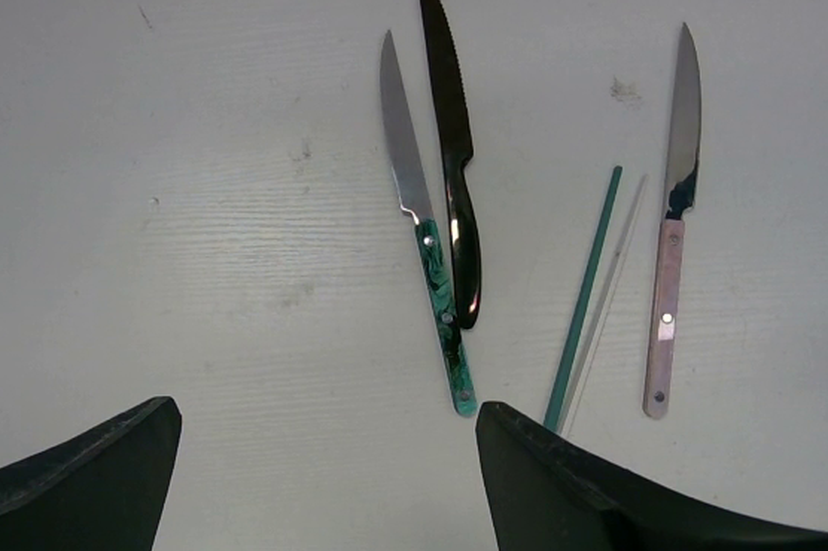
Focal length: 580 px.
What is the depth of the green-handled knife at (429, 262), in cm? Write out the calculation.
Physical span ≈ 21.8 cm
Edge pixels: (381, 58), (465, 414)
Apparent span = √((465 − 381)² + (414 − 58)²) = 366 px
Distance = focal length × physical span ÷ apparent span = 580 × 21.8 ÷ 366 = 34.5 cm
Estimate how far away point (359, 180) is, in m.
0.346
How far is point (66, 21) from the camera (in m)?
0.356
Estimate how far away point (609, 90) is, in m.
0.344
